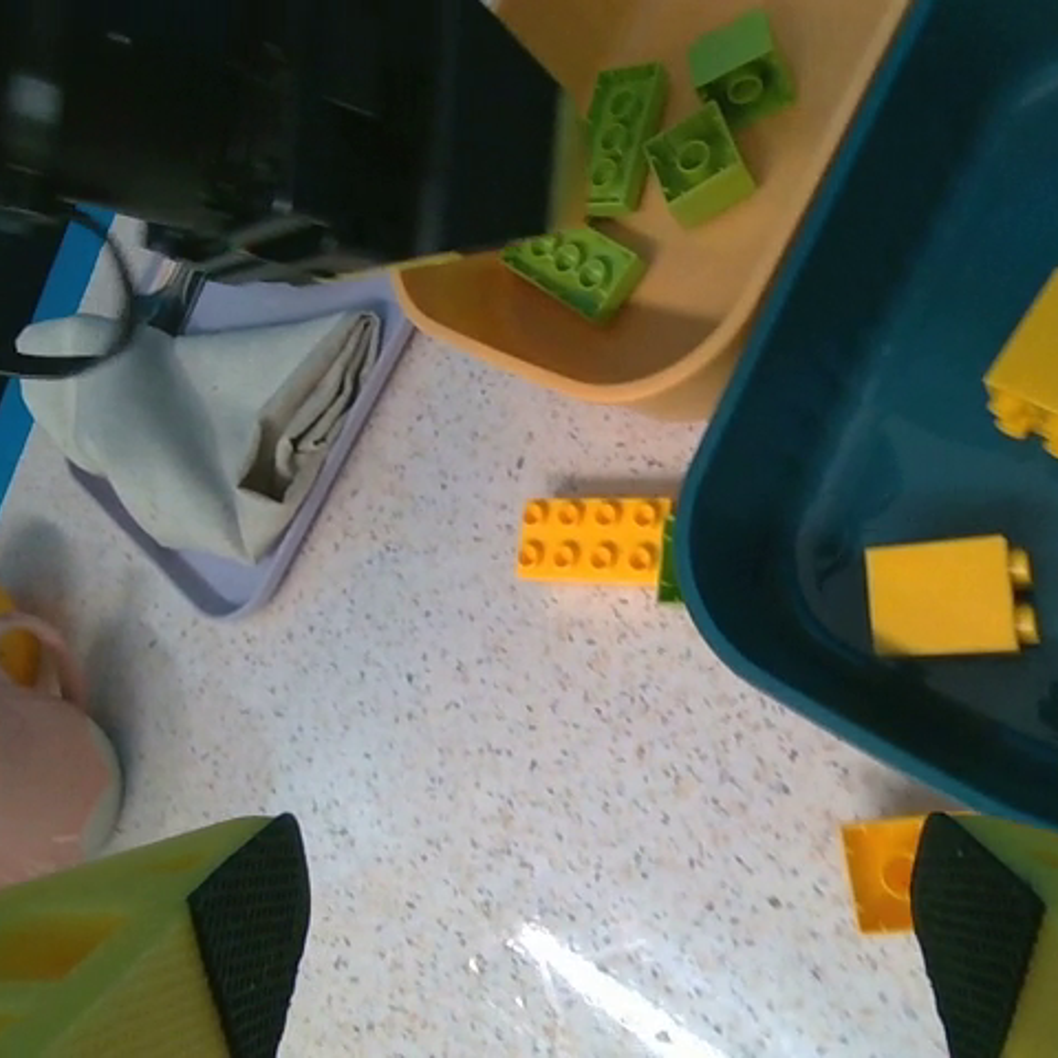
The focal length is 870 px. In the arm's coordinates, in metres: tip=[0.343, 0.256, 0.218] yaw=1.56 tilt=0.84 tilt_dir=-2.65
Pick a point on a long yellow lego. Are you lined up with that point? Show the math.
Long yellow lego: at (880, 849)
Going straight down, the gripper lands at: (915, 791)
Error right in the picture: about -0.008 m
Error up in the picture: about -0.016 m
Picture right, in the arm's axes = (cos(yaw), sin(yaw)) = (cos(1.56), sin(1.56)) = (0.011, 1.000)
Picture up, in the arm's axes = (-sin(yaw), cos(yaw)) = (-1.000, 0.011)
Move = error right * picture right + error up * picture up = -0.008 * (0.011, 1.000) + (-0.016) * (-1.000, 0.011) = (0.016, -0.008) m
New position = tip + move = (0.343, 0.256) + (0.016, -0.008) = (0.359, 0.248) m
Length of the move = sqrt(0.016^2 + (-0.008)^2) = 0.018 m
Lined up (within 0.02 m)? 0.018 < 0.02, so yes
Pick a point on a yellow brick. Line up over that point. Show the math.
Yellow brick: at (576, 541)
Going straight down, the gripper lands at: (915, 791)
Error right in the picture: about -0.110 m
Error up in the picture: about 0.090 m
Picture right, in the arm's axes = (cos(yaw), sin(yaw)) = (cos(1.56), sin(1.56)) = (0.011, 1.000)
Picture up, in the arm's axes = (-sin(yaw), cos(yaw)) = (-1.000, 0.011)
Move = error right * picture right + error up * picture up = -0.110 * (0.011, 1.000) + 0.090 * (-1.000, 0.011) = (-0.091, -0.109) m
New position = tip + move = (0.343, 0.256) + (-0.091, -0.109) = (0.252, 0.147) m
Length of the move = sqrt((-0.091)^2 + (-0.109)^2) = 0.142 m
Lined up to begin with (within 0.02 m)? 0.142 >= 0.02, so no
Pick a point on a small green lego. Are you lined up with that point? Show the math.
Small green lego: at (704, 175)
Going straight down, the gripper lands at: (915, 791)
Error right in the picture: about -0.050 m
Error up in the picture: about 0.221 m
Picture right, in the arm's axes = (cos(yaw), sin(yaw)) = (cos(1.56), sin(1.56)) = (0.011, 1.000)
Picture up, in the arm's axes = (-sin(yaw), cos(yaw)) = (-1.000, 0.011)
Move = error right * picture right + error up * picture up = -0.050 * (0.011, 1.000) + 0.221 * (-1.000, 0.011) = (-0.222, -0.048) m
New position = tip + move = (0.343, 0.256) + (-0.222, -0.048) = (0.121, 0.208) m
Length of the move = sqrt((-0.222)^2 + (-0.048)^2) = 0.227 m
Lined up (within 0.02 m)? 0.227 >= 0.02, so no
